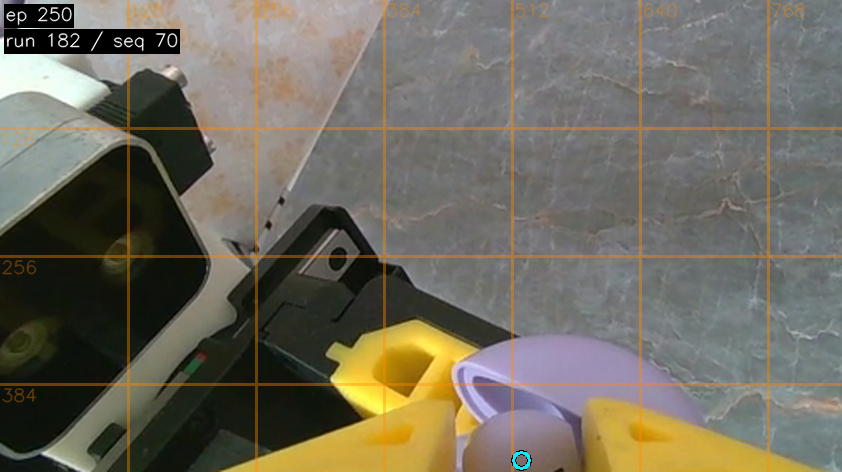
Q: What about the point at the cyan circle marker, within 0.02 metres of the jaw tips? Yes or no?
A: yes
